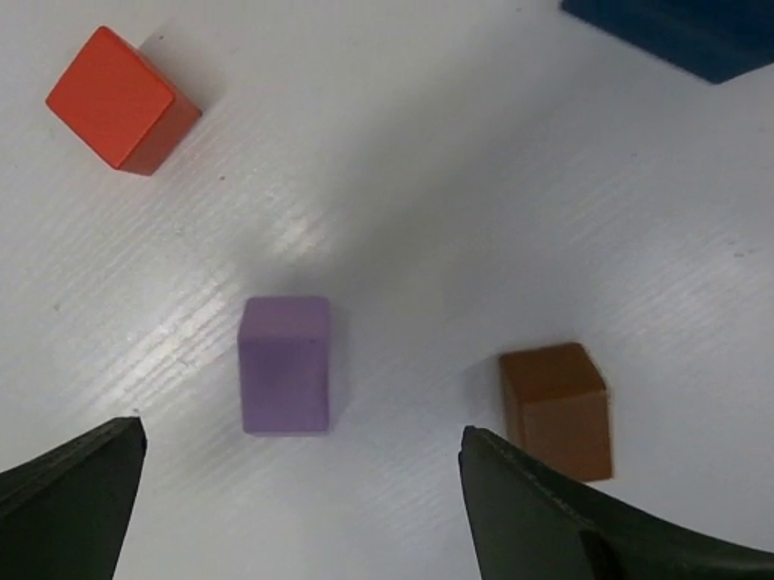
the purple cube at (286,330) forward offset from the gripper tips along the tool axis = 54 millimeters
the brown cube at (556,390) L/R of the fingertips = Right
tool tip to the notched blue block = 161 millimeters
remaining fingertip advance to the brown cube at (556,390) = 40 millimeters
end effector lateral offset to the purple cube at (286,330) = 6 millimeters left
